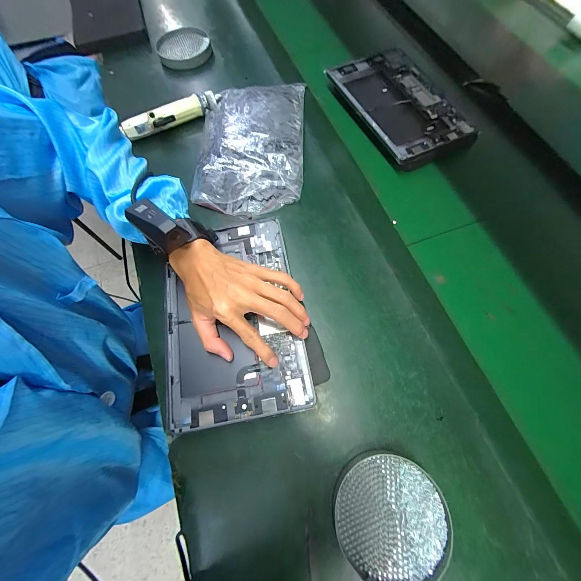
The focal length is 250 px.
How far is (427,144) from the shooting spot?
16.72 inches

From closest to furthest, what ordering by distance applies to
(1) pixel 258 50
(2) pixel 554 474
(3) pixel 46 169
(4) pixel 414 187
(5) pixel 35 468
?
(5) pixel 35 468, (3) pixel 46 169, (2) pixel 554 474, (4) pixel 414 187, (1) pixel 258 50

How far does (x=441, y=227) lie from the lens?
1.292 feet

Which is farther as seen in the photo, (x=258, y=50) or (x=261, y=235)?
(x=258, y=50)

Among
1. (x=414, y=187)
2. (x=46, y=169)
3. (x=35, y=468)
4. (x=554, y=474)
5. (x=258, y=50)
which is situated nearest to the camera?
(x=35, y=468)

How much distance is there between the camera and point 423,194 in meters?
0.417

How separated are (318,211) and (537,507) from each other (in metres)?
0.440

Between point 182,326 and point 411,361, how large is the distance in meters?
0.298

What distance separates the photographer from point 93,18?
0.549 metres

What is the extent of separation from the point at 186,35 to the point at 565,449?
92.7 centimetres

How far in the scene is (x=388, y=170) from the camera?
0.437 metres

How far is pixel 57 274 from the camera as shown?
247 millimetres

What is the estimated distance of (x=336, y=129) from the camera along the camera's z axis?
18.47 inches

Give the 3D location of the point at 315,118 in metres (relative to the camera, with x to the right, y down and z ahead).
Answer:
(0.048, -0.322, 0.469)

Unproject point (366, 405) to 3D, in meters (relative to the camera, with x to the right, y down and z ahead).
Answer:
(0.092, 0.139, 0.303)

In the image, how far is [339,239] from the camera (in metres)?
0.381

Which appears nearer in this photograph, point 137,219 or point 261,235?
point 137,219

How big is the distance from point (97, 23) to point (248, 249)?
0.670 metres

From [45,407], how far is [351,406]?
11.44 inches

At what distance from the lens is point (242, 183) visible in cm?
40.0

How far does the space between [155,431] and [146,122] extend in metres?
0.529

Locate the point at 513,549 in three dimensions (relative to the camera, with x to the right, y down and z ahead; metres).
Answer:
(0.226, 0.263, 0.254)

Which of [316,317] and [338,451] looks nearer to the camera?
[338,451]
